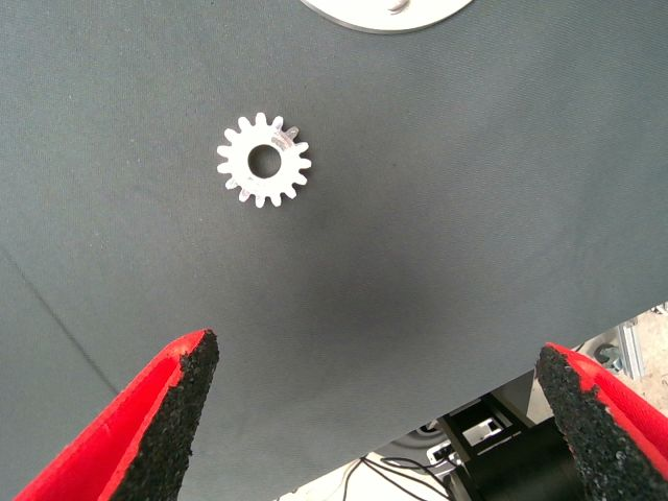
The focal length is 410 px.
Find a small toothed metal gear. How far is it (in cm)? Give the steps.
Location: (261, 135)
Endpoints: (233, 129), (296, 192)
Size in pixels = sqrt((296 - 233)^2 + (192 - 129)^2) = 89 px
Real size ≈ 3.9 cm
Depth = focal length * real size / size in pixels = 410 * 3.9 / 89 = 18.0 cm
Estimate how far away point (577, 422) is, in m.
0.083
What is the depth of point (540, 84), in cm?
21.2
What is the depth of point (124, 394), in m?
0.073
